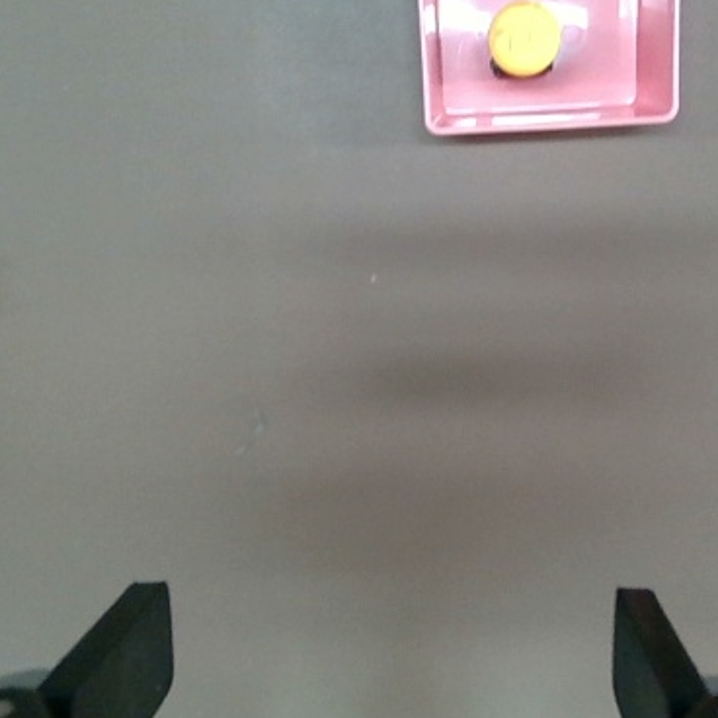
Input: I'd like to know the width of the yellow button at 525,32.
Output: 4 cm
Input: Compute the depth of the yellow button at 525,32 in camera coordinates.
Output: 40 cm
